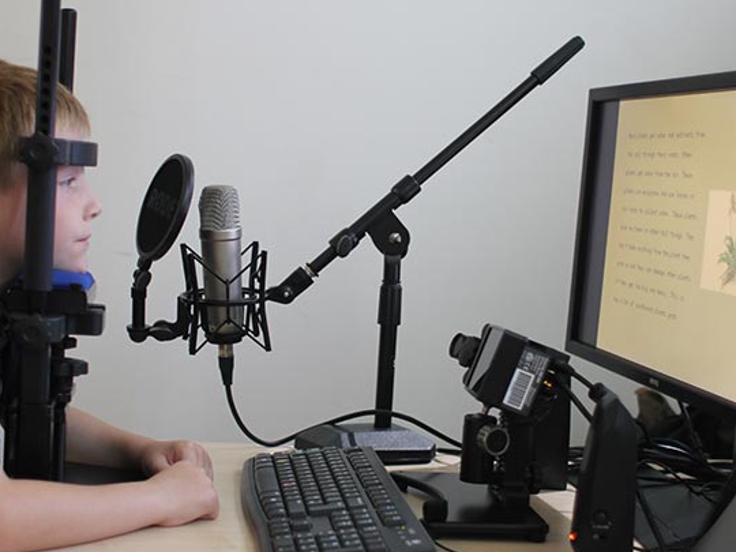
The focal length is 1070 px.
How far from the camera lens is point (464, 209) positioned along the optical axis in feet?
6.72

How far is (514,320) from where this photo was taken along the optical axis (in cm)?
209

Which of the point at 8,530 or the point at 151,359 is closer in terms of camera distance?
the point at 8,530

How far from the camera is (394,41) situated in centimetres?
199

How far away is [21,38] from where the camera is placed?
1.88 meters

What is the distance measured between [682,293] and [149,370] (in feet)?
3.73

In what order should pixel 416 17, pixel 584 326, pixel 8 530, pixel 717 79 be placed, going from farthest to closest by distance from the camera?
pixel 416 17
pixel 584 326
pixel 717 79
pixel 8 530

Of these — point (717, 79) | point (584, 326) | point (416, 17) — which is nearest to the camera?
point (717, 79)

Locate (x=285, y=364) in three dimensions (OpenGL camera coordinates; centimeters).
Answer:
(-16, -17, -204)

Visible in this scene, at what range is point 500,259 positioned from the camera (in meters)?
2.07

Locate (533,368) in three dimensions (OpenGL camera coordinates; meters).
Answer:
(0.17, -0.10, -1.12)

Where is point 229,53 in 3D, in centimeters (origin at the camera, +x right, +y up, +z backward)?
(-25, 41, -195)

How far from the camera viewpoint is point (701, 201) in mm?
1135

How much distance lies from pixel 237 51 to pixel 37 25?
0.36 meters

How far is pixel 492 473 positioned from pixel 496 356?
0.14 m

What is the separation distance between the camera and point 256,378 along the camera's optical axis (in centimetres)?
203

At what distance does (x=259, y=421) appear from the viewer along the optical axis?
6.70 ft

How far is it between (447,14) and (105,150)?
0.68m

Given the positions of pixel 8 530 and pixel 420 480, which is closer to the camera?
pixel 8 530

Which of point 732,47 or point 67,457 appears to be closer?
point 67,457

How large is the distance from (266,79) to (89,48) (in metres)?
0.33

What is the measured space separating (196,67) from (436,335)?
26.8 inches

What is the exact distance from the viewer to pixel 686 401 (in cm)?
115
